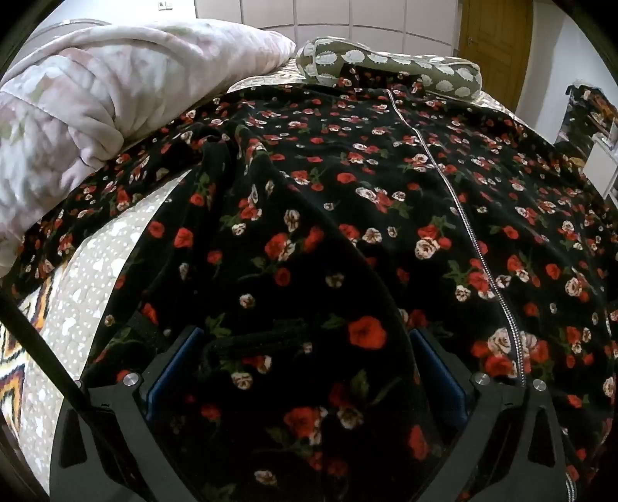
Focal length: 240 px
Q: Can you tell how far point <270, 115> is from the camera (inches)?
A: About 10.5 inches
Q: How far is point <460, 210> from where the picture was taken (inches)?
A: About 5.7 inches
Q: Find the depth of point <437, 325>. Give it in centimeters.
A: About 10.0 centimeters
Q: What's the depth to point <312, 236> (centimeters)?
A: About 10.3 centimeters
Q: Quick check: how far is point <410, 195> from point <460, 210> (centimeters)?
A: About 4.1 centimeters
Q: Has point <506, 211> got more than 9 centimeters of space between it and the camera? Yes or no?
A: Yes
